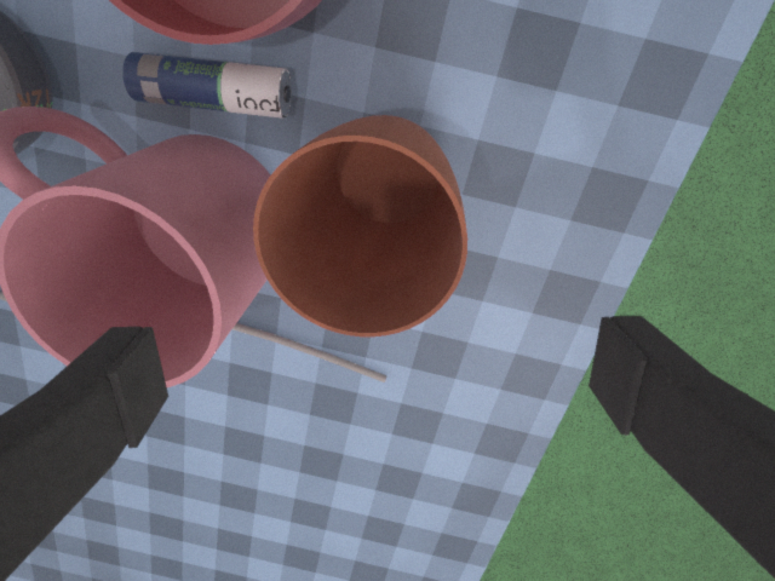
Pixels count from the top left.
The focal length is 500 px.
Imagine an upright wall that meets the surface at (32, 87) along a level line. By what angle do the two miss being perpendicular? about 85 deg
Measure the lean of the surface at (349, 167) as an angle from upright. about 90 deg
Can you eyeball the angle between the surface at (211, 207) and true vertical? about 0 deg
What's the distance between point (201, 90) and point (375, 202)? about 9.3 centimeters
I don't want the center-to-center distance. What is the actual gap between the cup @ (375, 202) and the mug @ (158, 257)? about 2.2 centimeters
